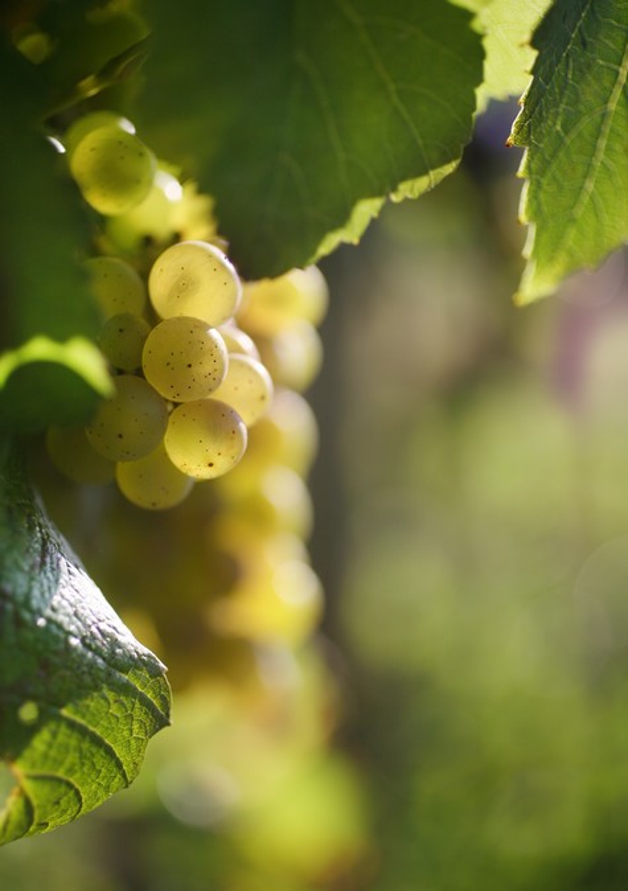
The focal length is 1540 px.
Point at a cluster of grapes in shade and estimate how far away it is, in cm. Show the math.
Location: (173, 329)
Edge pixels: (118, 115), (197, 480)
Span in the image = sqrt((197 - 118)^2 + (480 - 115)^2) = 373 px
Actual span ≈ 5.7 cm
Depth = focal length * actual span / span in the image = 1540 * 5.7 / 373 = 23.5 cm
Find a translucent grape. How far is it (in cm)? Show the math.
Location: (195, 283)
Edge pixels: (151, 270), (239, 296)
Span in the image = sqrt((239 - 151)^2 + (296 - 270)^2) = 92 px
Actual span ≈ 1.4 cm
Depth = focal length * actual span / span in the image = 1540 * 1.4 / 92 = 23.4 cm
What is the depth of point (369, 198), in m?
0.226
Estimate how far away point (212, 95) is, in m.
0.211
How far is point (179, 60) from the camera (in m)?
0.207
